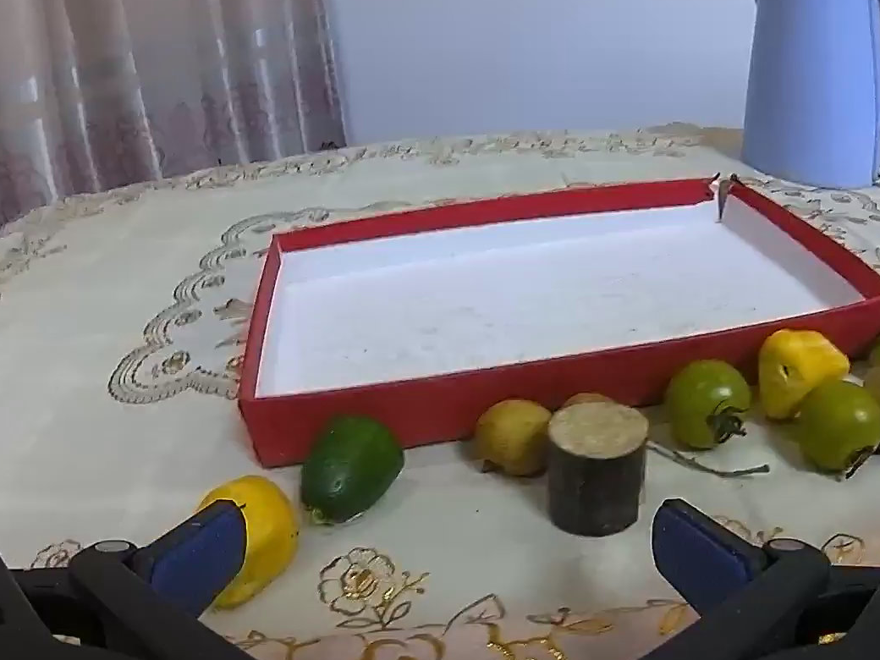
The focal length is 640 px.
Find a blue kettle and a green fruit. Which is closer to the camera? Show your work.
Blue kettle: at (820, 117), depth ≈ 49.1 cm
Green fruit: at (354, 461), depth ≈ 21.1 cm
Depths: 21.1 < 49.1
Closer: green fruit
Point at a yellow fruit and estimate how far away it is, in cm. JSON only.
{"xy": [270, 518], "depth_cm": 19.2}
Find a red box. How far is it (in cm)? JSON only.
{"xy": [402, 293], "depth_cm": 36.3}
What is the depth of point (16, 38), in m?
0.690
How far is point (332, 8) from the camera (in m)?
1.266
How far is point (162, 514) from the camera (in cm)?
22.3
